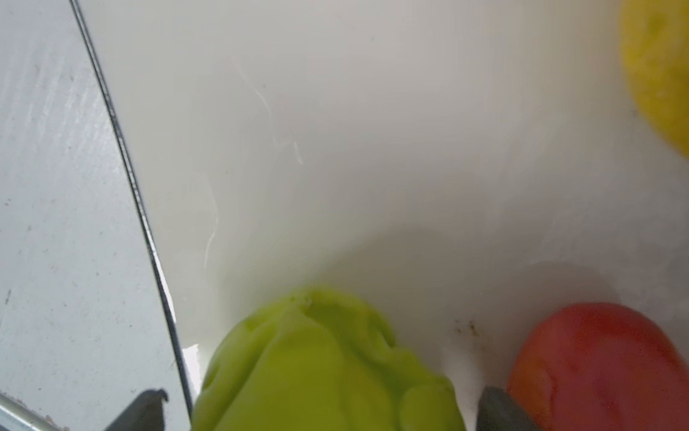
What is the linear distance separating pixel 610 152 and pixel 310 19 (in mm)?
83

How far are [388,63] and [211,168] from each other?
57 millimetres

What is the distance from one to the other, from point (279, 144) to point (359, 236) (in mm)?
34

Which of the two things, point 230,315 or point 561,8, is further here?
point 230,315

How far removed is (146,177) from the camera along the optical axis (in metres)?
0.120

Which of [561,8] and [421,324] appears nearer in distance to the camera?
[561,8]

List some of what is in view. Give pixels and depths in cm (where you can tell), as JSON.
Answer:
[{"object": "green pear", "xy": [323, 408]}, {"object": "square white plate", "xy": [317, 22], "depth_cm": 10.2}, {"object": "red-yellow apple", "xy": [621, 408], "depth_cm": 10.7}]

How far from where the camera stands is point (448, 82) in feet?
0.352

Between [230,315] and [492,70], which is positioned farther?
[230,315]

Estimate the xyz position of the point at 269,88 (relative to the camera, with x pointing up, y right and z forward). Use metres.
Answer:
(0.033, -0.021, 0.107)

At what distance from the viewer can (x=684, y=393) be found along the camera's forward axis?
110mm

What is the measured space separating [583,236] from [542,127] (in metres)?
0.032

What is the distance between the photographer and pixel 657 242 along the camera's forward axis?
124mm

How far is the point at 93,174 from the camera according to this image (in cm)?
12.3

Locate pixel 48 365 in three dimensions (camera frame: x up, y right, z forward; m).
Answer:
(-0.055, -0.115, 0.150)

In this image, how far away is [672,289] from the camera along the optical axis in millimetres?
128

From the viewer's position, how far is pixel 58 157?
0.398 feet

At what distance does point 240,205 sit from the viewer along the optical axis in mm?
120
